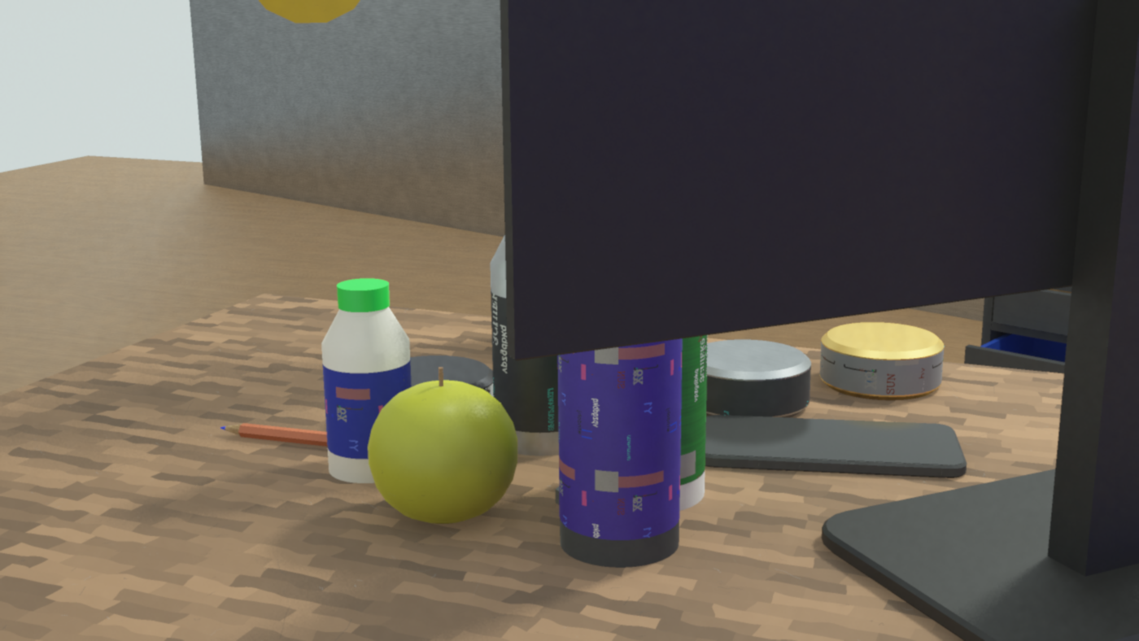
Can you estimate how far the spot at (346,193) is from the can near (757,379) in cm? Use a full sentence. The can near (757,379) and the spot at (346,193) are 446.2 centimeters apart.
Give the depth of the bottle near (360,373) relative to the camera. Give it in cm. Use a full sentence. The picture puts the bottle near (360,373) at a depth of 77.4 centimeters.
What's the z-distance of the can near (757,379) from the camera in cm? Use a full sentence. The depth at the can near (757,379) is 87.7 centimeters.
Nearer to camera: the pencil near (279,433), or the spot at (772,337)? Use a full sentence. Comparing the pencil near (279,433) with the spot at (772,337), the nearer to the camera is the pencil near (279,433).
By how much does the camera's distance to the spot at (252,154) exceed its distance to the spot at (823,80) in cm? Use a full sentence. The additional distance from the camera to the spot at (252,154), beyond the spot at (823,80), is 500.5 centimeters.
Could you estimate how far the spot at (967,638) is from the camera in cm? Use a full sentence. The depth at the spot at (967,638) is 59.9 centimeters.
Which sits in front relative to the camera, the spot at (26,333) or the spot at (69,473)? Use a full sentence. Weighing the spot at (26,333) against the spot at (69,473) for camera distance, the nearer is the spot at (69,473).
